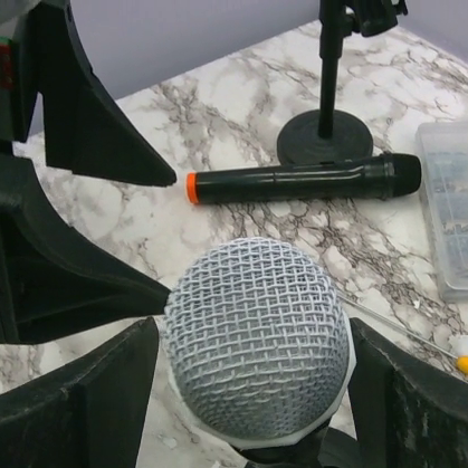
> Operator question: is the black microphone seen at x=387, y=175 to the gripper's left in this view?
no
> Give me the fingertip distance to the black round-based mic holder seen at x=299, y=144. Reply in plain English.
Distance from the fingertips to the black round-based mic holder seen at x=299, y=144: 386 mm.
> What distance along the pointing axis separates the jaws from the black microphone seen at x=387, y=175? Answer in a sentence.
The gripper's remaining advance to be level with the black microphone seen at x=387, y=175 is 271 mm.
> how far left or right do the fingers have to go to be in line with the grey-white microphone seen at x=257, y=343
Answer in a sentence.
Seen from the wrist camera, the grey-white microphone seen at x=257, y=343 is offset from the fingertips by 4 mm right.
